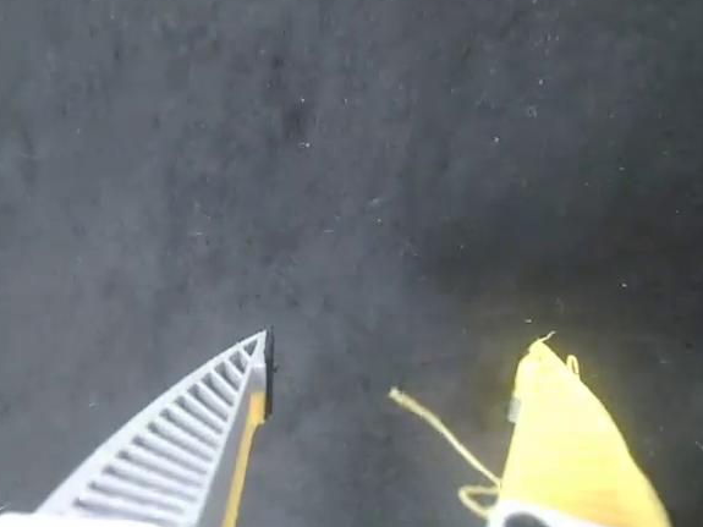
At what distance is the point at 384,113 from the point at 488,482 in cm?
12.3

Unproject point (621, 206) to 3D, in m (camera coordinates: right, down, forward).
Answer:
(0.079, -0.017, 0.167)

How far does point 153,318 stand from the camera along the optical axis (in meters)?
0.19

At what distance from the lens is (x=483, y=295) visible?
17.6 centimetres

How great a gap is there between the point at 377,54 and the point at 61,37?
0.348ft

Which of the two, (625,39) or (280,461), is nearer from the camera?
(625,39)

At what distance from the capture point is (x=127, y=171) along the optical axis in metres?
0.19

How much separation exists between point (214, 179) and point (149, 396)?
82 mm

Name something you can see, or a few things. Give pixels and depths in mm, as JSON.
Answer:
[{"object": "black table", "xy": [320, 128], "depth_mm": 176}]

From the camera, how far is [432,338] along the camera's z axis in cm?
18.0

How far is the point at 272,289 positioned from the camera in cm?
18.5

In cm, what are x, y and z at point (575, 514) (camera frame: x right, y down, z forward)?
(3.2, 3.6, 8.1)

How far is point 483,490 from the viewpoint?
0.18 meters

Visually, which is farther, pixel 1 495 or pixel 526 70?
pixel 1 495

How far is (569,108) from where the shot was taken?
16.6cm

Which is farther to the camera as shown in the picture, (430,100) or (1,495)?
(1,495)

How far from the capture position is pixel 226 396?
10.8 centimetres
